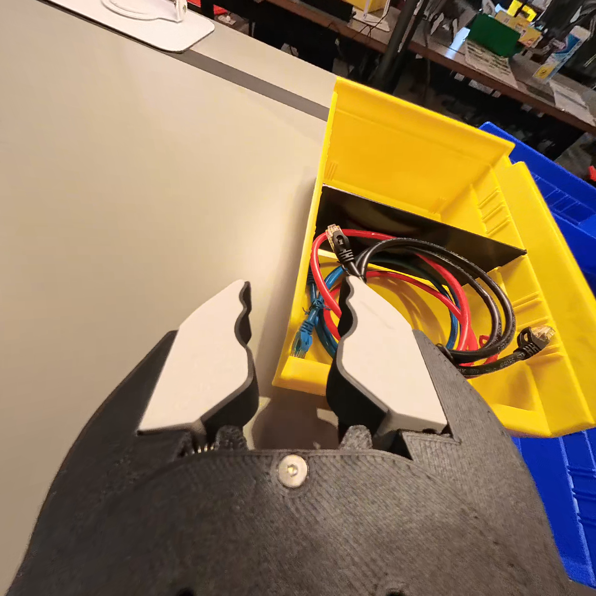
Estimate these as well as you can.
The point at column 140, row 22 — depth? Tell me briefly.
Roughly 40.1 centimeters from the viewpoint.
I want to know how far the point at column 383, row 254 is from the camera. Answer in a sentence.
The point at column 383, row 254 sits about 25.6 centimeters away.
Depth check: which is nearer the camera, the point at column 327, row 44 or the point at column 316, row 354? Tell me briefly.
Should be the point at column 316, row 354.
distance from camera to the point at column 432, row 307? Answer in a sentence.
The point at column 432, row 307 sits about 27.2 centimeters away.
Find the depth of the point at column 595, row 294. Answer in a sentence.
The point at column 595, row 294 sits about 36.1 centimeters away.
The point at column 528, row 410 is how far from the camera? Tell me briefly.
Maybe 18.8 centimeters.
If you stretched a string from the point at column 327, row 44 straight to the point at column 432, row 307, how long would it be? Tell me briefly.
Roughly 165.6 centimeters.
